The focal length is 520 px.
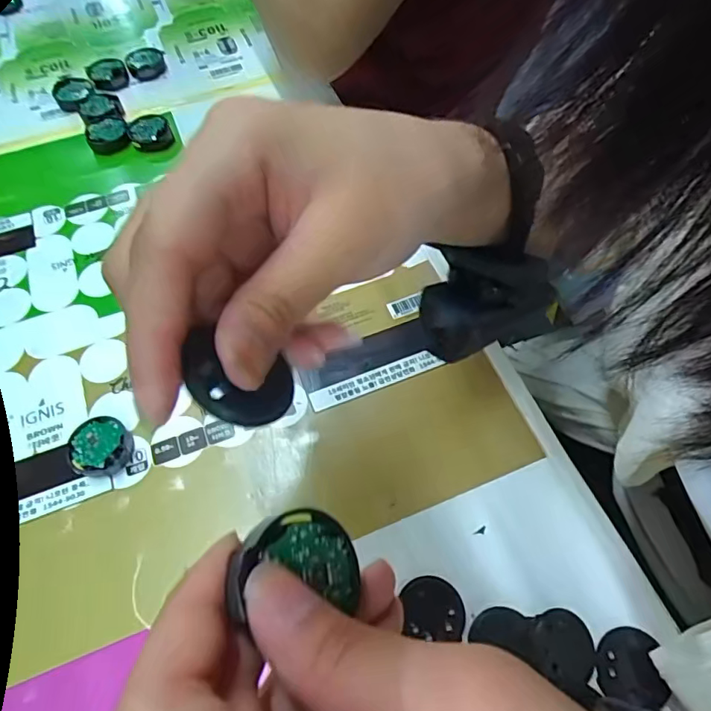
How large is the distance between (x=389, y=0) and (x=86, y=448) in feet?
1.082

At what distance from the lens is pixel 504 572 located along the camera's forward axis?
23.4 cm

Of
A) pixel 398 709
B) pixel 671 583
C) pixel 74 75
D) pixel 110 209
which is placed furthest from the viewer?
pixel 74 75

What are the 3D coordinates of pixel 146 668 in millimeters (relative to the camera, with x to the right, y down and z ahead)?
(-36, 54, 89)

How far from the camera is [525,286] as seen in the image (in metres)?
0.213

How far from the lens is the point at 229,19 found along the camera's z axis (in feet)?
1.529

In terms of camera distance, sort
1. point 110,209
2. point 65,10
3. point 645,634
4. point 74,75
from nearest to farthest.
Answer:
1. point 645,634
2. point 110,209
3. point 74,75
4. point 65,10

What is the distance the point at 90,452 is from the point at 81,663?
9.2 cm

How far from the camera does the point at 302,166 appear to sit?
12.6 centimetres

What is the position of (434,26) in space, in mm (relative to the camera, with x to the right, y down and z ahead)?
(65, -273, 427)

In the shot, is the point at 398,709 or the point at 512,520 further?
the point at 512,520

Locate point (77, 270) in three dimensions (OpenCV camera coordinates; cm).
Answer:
(-17.5, -5.4, 32.5)

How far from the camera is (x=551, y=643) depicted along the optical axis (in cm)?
21.3

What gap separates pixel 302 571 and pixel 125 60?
459 mm

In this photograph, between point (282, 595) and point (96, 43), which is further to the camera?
point (96, 43)

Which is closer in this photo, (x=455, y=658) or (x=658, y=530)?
(x=455, y=658)

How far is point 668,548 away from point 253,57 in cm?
46.5

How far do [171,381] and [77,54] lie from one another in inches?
18.25

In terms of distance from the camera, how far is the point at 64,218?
1.138 ft

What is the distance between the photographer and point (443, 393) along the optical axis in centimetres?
28.4

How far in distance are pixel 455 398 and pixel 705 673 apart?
15.2cm

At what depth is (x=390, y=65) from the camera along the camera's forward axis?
48.7cm

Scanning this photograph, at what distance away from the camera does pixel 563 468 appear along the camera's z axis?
0.845ft
